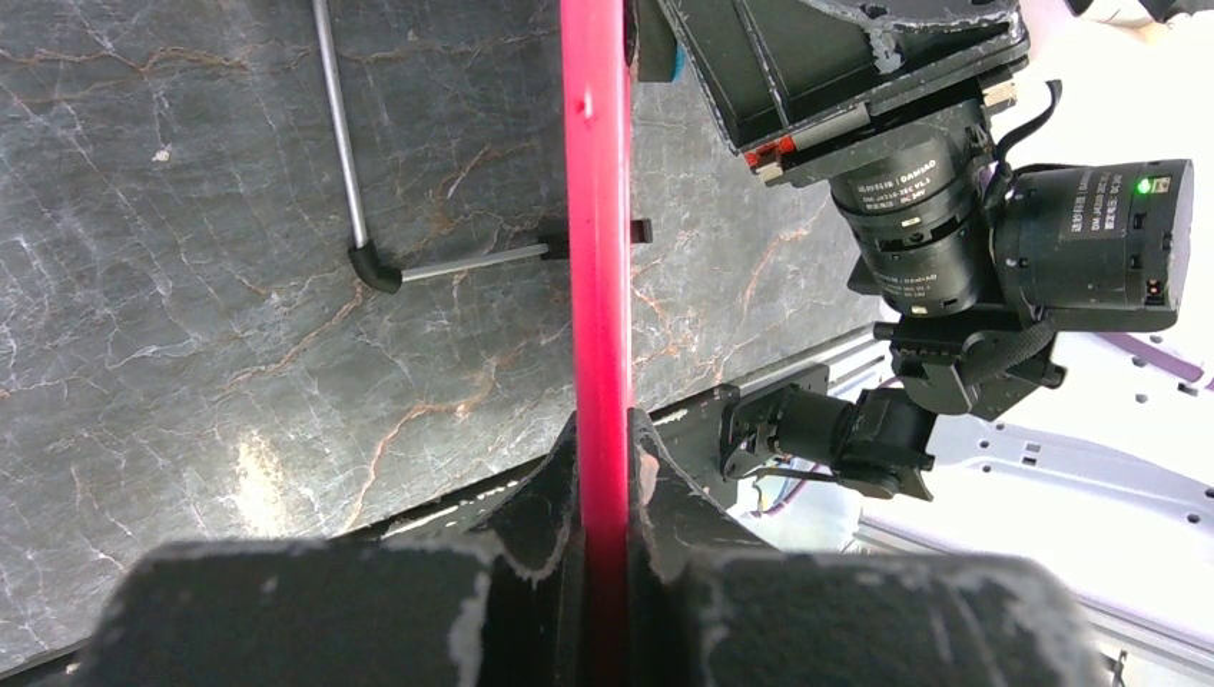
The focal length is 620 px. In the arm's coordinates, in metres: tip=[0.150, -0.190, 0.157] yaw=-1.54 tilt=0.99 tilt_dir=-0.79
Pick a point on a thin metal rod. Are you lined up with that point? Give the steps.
Thin metal rod: at (360, 225)
Spot straight below the gripper: (325, 323)
Offset right in the picture ~ 0.018 m
Offset up in the picture ~ 0.038 m
Picture right, in the arm's axes = (cos(yaw), sin(yaw)) = (cos(-1.54), sin(-1.54)) = (0.031, -1.000)
Picture up, in the arm's axes = (-sin(yaw), cos(yaw)) = (1.000, 0.031)
Move = offset right * picture right + offset up * picture up = 0.018 * (0.031, -1.000) + 0.038 * (1.000, 0.031) = (0.039, -0.017) m
New position = tip + move = (0.150, -0.190) + (0.039, -0.017) = (0.189, -0.207) m
Distance to move = sqrt(0.039**2 + (-0.017)**2) = 0.043 m
Lined up (within 0.02 m)? 0.043 >= 0.02, so no
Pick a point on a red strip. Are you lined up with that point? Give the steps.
Red strip: at (596, 132)
Spot straight below the gripper: (325, 323)
Offset right in the picture ~ -0.052 m, after correcting for the viewing angle (in raw pixels, the point is right of the landing spot)
Offset up in the picture ~ 0.063 m
Picture right, in the arm's axes = (cos(yaw), sin(yaw)) = (cos(-1.54), sin(-1.54)) = (0.031, -1.000)
Picture up, in the arm's axes = (-sin(yaw), cos(yaw)) = (1.000, 0.031)
Move = offset right * picture right + offset up * picture up = -0.052 * (0.031, -1.000) + 0.063 * (1.000, 0.031) = (0.061, 0.054) m
New position = tip + move = (0.150, -0.190) + (0.061, 0.054) = (0.211, -0.136) m
Distance to move = sqrt(0.061**2 + 0.054**2) = 0.081 m
Lined up (within 0.02 m)? 0.081 >= 0.02, so no
